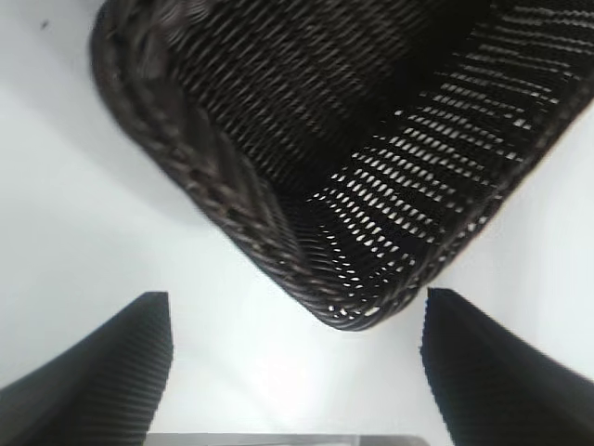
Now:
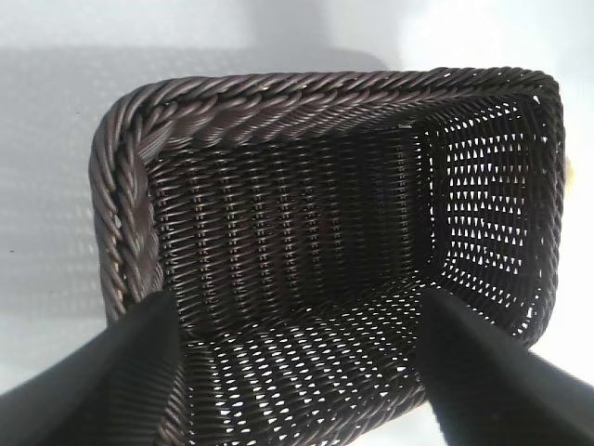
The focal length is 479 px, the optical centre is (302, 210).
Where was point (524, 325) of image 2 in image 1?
out of view
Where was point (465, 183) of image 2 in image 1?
out of view
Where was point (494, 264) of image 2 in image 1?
out of view
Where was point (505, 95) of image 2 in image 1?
out of view
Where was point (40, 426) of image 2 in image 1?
on the gripper
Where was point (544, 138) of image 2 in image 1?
out of view
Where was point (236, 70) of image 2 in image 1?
out of view
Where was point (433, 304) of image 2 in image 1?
on the gripper
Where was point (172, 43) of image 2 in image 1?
out of view
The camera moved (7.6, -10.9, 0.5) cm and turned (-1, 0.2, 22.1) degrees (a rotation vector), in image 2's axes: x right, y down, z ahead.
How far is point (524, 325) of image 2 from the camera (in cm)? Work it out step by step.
Same point in image 1: out of view, so can't triangulate
Depth by eye ≈ 31.7 cm
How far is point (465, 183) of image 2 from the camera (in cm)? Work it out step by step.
Same point in image 1: out of view, so can't triangulate
Depth by eye ≈ 34.1 cm
